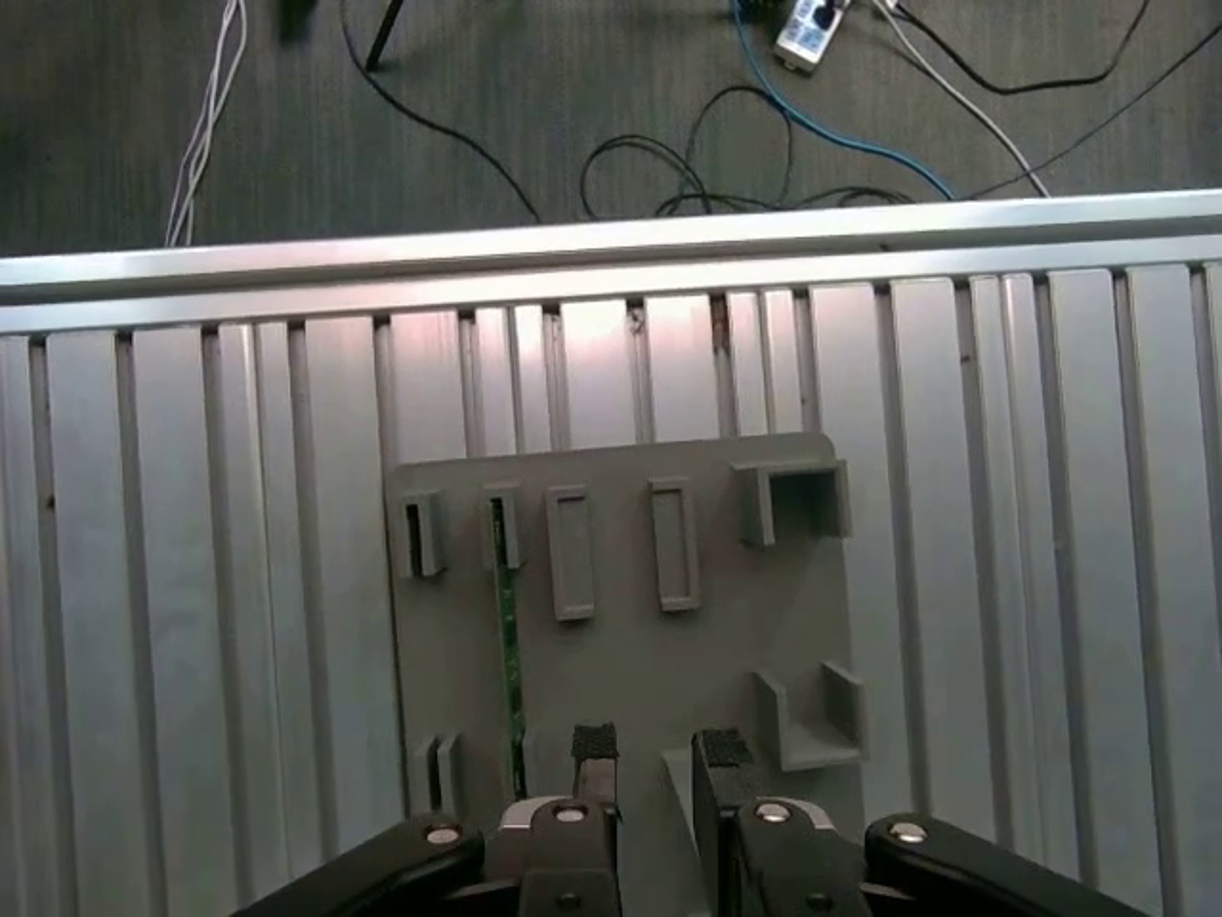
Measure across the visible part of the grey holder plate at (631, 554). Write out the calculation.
Actual size ≈ 20.4 cm
Edge pixels: (403, 698), (846, 664)
Size in pixels = sqrt((846 - 403)^2 + (698 - 664)^2) = 444 px
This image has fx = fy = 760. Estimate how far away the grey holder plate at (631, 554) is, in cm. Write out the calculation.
Distance = focal length * actual size / size in pixels = 760 * 20.4 / 444 = 34.9 cm
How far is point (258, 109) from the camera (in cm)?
118.3
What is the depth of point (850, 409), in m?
0.360
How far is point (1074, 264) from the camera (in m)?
0.365
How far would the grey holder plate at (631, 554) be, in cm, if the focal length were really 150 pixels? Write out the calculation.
Distance = focal length * actual size / size in pixels = 150 * 20.4 / 444 = 6.9 cm
